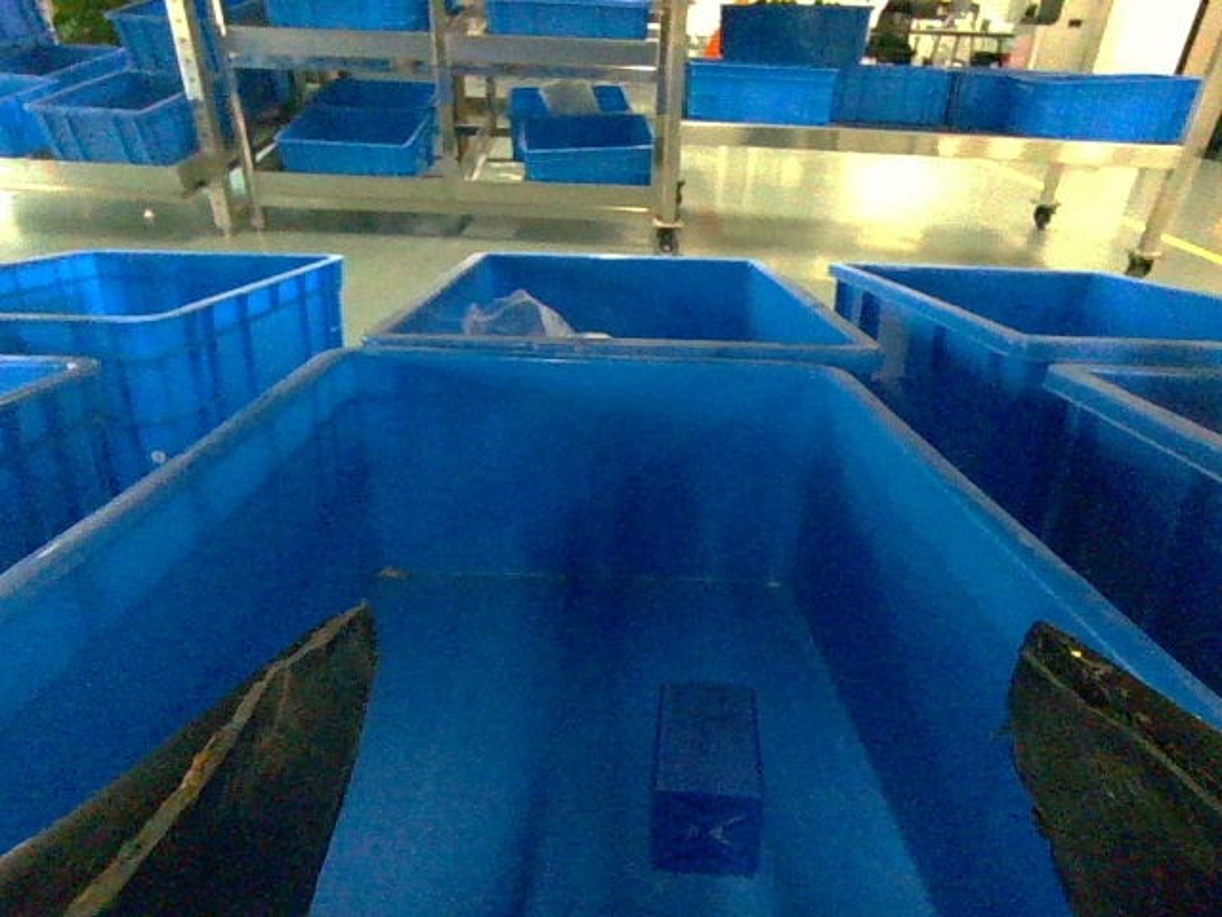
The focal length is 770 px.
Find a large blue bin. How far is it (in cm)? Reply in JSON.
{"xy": [652, 319], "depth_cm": 96.0}
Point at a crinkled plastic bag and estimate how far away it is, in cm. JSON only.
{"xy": [516, 316], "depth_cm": 73.0}
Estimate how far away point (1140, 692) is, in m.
0.083
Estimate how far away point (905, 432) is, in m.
0.375
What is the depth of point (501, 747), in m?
0.392
